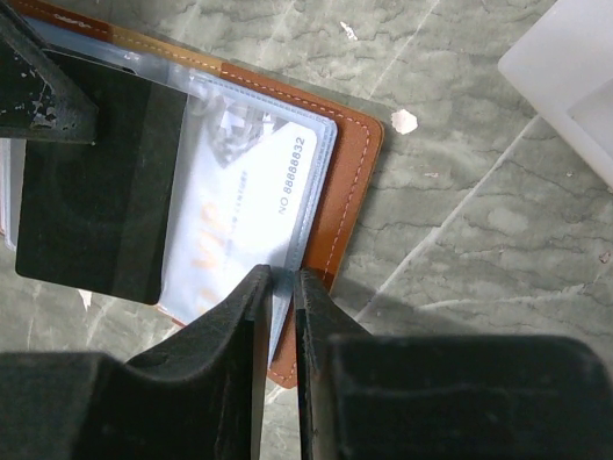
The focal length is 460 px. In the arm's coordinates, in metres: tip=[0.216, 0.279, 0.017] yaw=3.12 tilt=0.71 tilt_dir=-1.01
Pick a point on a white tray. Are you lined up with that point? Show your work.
White tray: at (584, 72)
Going straight down, the gripper lands at: (302, 262)
Error right in the picture ≈ 0.071 m
Error up in the picture ≈ 0.063 m
Picture right, in the arm's axes = (cos(yaw), sin(yaw)) = (cos(3.12), sin(3.12)) = (-1.000, 0.022)
Picture up, in the arm's axes = (-sin(yaw), cos(yaw)) = (-0.022, -1.000)
Move = error right × picture right + error up × picture up = 0.071 × (-1.000, 0.022) + 0.063 × (-0.022, -1.000) = (-0.072, -0.061) m
Target = tip + move = (0.216, 0.279) + (-0.072, -0.061) = (0.144, 0.218) m
Distance to move = √((-0.072)² + (-0.061)²) = 0.094 m
Lined up (within 0.02 m)? 0.094 ≥ 0.02, so no
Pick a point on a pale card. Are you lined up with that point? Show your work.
Pale card: at (258, 194)
Going straight down, the gripper lands at: (302, 262)
Error right in the picture ≈ -0.012 m
Error up in the picture ≈ 0.025 m
Picture right, in the arm's axes = (cos(yaw), sin(yaw)) = (cos(3.12), sin(3.12)) = (-1.000, 0.022)
Picture up, in the arm's axes = (-sin(yaw), cos(yaw)) = (-0.022, -1.000)
Move = error right × picture right + error up × picture up = -0.012 × (-1.000, 0.022) + 0.025 × (-0.022, -1.000) = (0.011, -0.025) m
Target = tip + move = (0.216, 0.279) + (0.011, -0.025) = (0.227, 0.254) m
Distance to move = √(0.011² + (-0.025)²) = 0.027 m
Lined up (within 0.02 m)? 0.027 ≥ 0.02, so no
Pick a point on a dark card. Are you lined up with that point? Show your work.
Dark card: at (96, 194)
Going straight down, the gripper lands at: (302, 262)
Error right in the picture ≈ -0.070 m
Error up in the picture ≈ 0.020 m
Picture right, in the arm's axes = (cos(yaw), sin(yaw)) = (cos(3.12), sin(3.12)) = (-1.000, 0.022)
Picture up, in the arm's axes = (-sin(yaw), cos(yaw)) = (-0.022, -1.000)
Move = error right × picture right + error up × picture up = -0.070 × (-1.000, 0.022) + 0.020 × (-0.022, -1.000) = (0.070, -0.022) m
Target = tip + move = (0.216, 0.279) + (0.070, -0.022) = (0.286, 0.257) m
Distance to move = √(0.070² + (-0.022)²) = 0.073 m
Lined up (within 0.02 m)? 0.073 ≥ 0.02, so no
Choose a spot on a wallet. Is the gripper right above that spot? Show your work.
Wallet: at (346, 188)
Going straight down, the gripper lands at: (302, 262)
Error right in the picture ≈ 0.016 m
Error up in the picture ≈ 0.029 m
Picture right, in the arm's axes = (cos(yaw), sin(yaw)) = (cos(3.12), sin(3.12)) = (-1.000, 0.022)
Picture up, in the arm's axes = (-sin(yaw), cos(yaw)) = (-0.022, -1.000)
Move = error right × picture right + error up × picture up = 0.016 × (-1.000, 0.022) + 0.029 × (-0.022, -1.000) = (-0.017, -0.029) m
Target = tip + move = (0.216, 0.279) + (-0.017, -0.029) = (0.199, 0.250) m
Distance to move = √((-0.017)² + (-0.029)²) = 0.034 m
Lined up (within 0.02 m)? 0.034 ≥ 0.02, so no
